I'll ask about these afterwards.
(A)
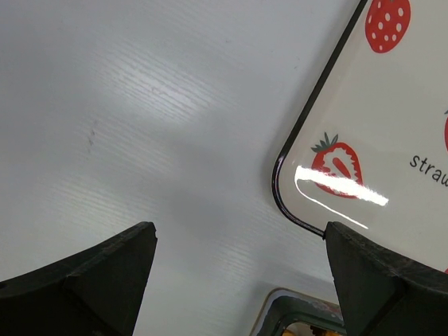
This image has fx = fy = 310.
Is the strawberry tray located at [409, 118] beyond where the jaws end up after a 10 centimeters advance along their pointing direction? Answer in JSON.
{"result": true}
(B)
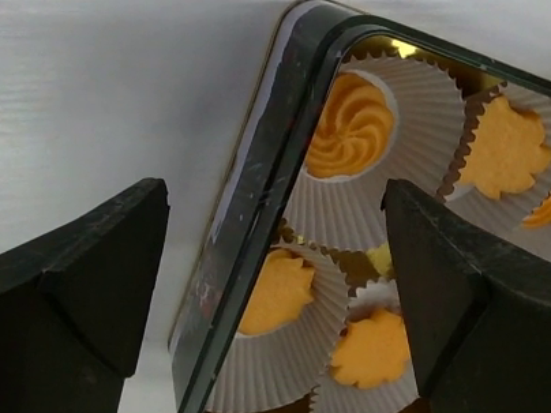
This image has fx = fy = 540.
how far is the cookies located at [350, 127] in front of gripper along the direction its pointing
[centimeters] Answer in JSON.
{"result_cm": 4}
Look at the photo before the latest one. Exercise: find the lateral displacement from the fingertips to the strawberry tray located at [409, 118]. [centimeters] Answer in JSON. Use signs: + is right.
{"right_cm": 15}
